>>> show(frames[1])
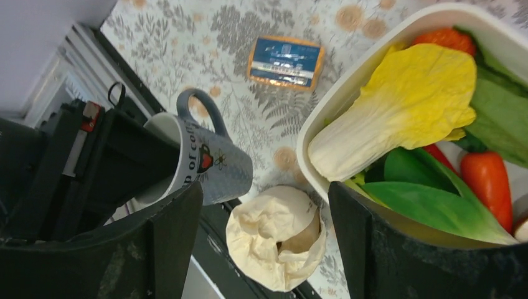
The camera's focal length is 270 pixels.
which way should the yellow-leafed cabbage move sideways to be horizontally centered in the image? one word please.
left
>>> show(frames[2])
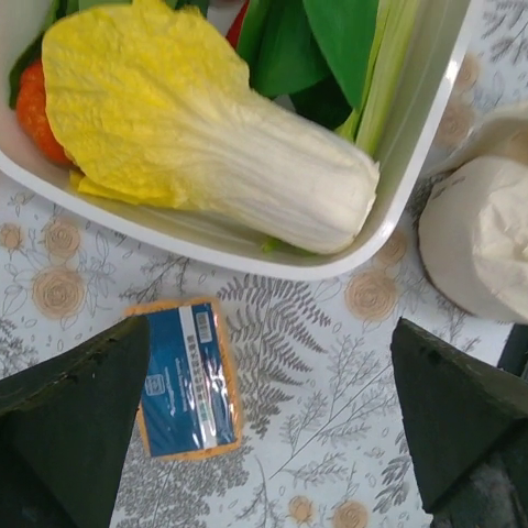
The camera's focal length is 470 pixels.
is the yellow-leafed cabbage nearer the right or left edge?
left
